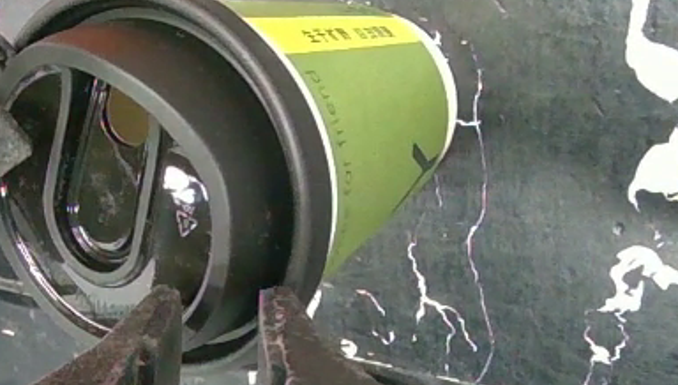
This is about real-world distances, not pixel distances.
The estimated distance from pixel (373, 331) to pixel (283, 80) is 0.16m.
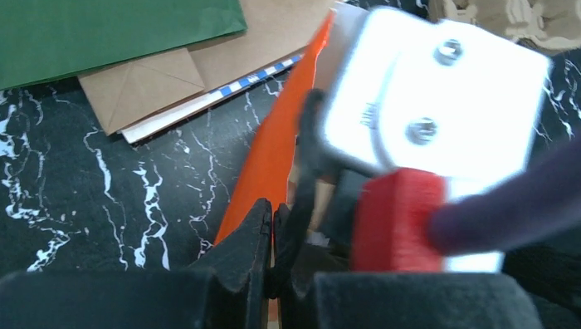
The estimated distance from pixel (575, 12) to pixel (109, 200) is 0.64m.
